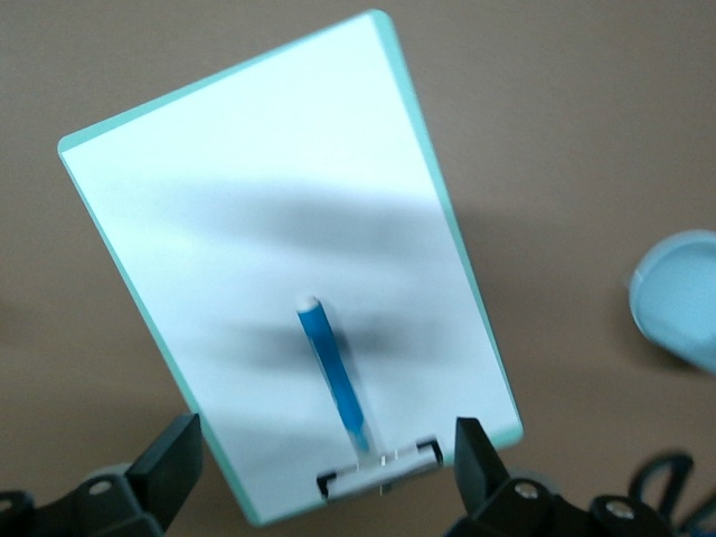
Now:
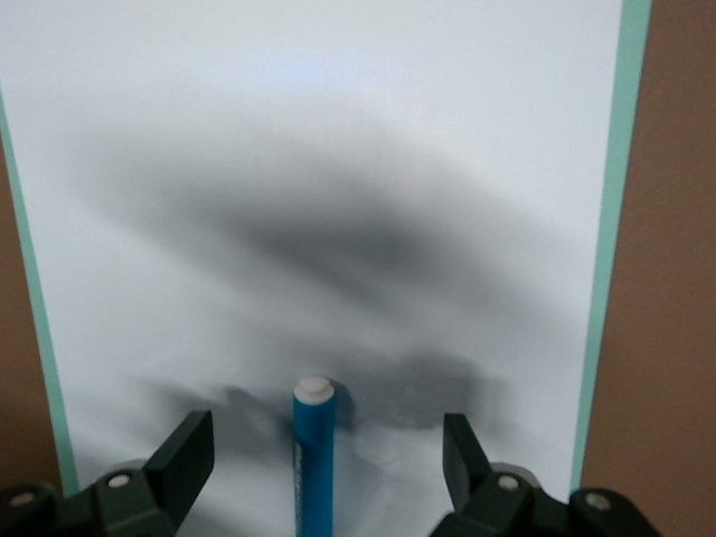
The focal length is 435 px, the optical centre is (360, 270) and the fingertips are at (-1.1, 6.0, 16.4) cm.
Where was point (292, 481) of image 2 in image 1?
[319, 368]
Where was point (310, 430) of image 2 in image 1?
[314, 328]
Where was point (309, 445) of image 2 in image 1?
[316, 338]
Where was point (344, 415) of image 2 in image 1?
[332, 316]
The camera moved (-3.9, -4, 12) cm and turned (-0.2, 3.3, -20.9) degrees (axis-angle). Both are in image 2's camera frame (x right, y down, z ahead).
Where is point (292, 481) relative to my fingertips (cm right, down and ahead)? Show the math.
In image 1: (319, 368)
Lens distortion: small
With the camera's turn undone = (319, 368) rotated by (0.2, -3.3, 20.9) degrees = (262, 342)
Shift in y = 342 − 481 = -139 px
Pixels from centre = 342 − 270 = 72 px
Depth = (focal length × move down − pixels from centre × move ahead) / shift = (435 × (-4) − 72 × 12) / (-139) = (-1740 − 864) / (-139) = -2604 / (-139) = 18.7 cm
Right of the camera ≈ -3.0 cm
Down from the camera ≈ 9.2 cm
Offset = (right, down, depth) − fingertips = (-3.0, 9.2, 18.7) − (-1.1, 6.0, 16.4) = (-1.9, 3.2, 2.3) cm
Between the fingers? no
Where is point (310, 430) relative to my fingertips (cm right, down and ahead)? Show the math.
In image 1: (314, 328)
Lens distortion: small
With the camera's turn undone = (314, 328) rotated by (0.2, -3.3, 20.9) degrees = (271, 302)
Shift in y = 302 − 430 = -128 px
Pixels from centre = 302 − 270 = 32 px
Depth = (focal length × move down − pixels from centre × move ahead) / shift = (435 × (-4) − 32 × 12) / (-128) = (-1740 − 384) / (-128) = -2124 / (-128) = 16.6 cm
Right of the camera = (x − centre x) × depth / focal length = (310 − 360) × 16.6 / 435 = -1.9 cm
Down from the camera = (y − centre y) × depth / focal length = (430 − 270) × 16.6 / 435 = 6.1 cm
Offset = (right, down, depth) − fingertips = (-1.9, 6.1, 16.6) − (-1.1, 6.0, 16.4) = (-0.8, 0.1, 0.2) cm
Between the fingers? yes
